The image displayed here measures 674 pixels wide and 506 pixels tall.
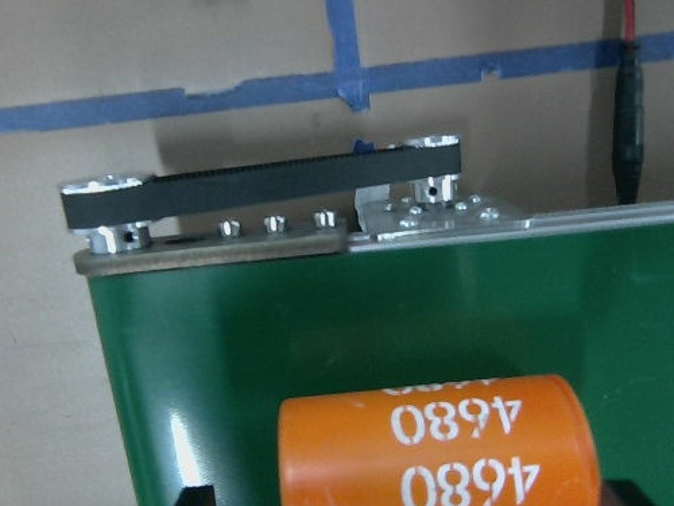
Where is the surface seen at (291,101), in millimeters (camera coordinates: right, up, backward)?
(-17, 58, -242)

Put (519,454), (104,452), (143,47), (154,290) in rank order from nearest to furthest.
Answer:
(519,454), (154,290), (143,47), (104,452)

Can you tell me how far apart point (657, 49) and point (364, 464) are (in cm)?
19.3

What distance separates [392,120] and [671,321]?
0.400 ft

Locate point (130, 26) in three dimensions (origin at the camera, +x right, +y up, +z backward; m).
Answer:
(-0.076, 0.083, -0.235)

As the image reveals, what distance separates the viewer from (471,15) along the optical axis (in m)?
0.235

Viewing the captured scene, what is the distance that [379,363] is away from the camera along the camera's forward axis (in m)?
0.190

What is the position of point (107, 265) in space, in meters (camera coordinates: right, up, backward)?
(-0.067, -0.004, -0.183)

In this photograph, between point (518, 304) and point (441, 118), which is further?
point (441, 118)

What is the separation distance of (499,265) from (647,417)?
0.072m

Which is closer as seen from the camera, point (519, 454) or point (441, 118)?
point (519, 454)

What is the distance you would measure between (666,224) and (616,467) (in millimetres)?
80

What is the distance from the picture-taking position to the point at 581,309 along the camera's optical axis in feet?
0.610

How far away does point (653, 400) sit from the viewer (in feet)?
0.634

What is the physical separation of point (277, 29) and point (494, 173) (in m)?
0.100

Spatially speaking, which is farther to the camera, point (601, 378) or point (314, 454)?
point (601, 378)

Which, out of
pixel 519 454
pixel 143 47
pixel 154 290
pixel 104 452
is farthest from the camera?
pixel 104 452

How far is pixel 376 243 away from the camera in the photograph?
0.600 feet

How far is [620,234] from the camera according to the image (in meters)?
0.181

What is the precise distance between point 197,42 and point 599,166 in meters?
0.163

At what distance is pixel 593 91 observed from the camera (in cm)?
24.1

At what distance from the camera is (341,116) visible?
0.798ft

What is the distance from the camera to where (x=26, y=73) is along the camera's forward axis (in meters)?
0.239
